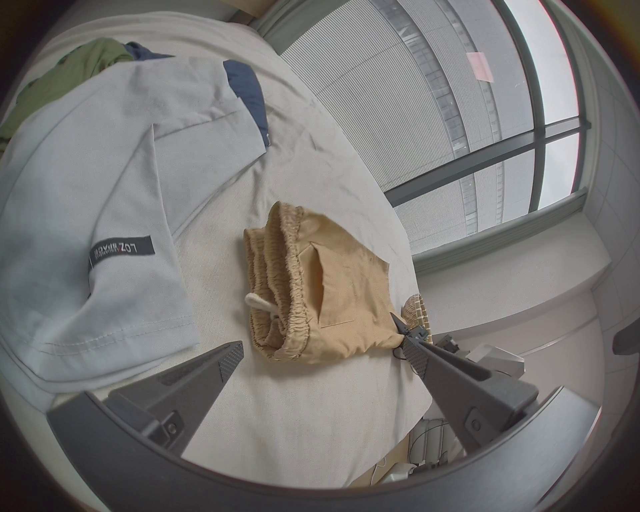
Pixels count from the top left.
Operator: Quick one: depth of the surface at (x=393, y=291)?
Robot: About 0.589 metres.
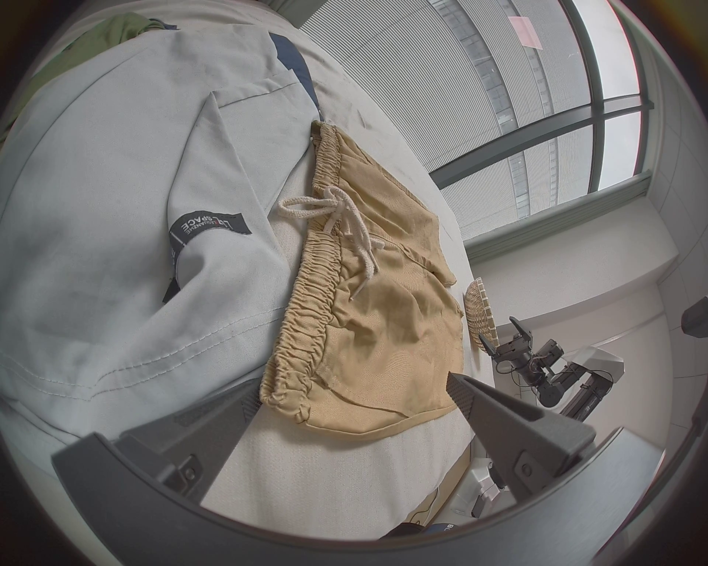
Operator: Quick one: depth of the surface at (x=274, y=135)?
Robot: About 0.148 metres.
